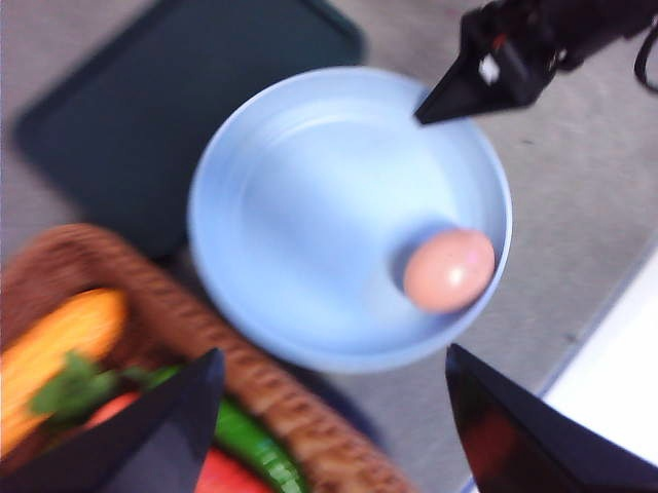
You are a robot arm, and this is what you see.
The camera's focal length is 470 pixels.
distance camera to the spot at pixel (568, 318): 0.364 m
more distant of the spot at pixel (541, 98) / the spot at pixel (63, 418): the spot at pixel (541, 98)
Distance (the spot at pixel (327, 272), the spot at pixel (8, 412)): 0.215 m
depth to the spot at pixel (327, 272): 0.350 m
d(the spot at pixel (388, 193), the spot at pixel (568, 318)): 0.170 m
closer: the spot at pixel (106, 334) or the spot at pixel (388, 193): the spot at pixel (106, 334)
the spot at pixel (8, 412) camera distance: 0.276 m
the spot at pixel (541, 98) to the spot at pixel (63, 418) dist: 0.437 m
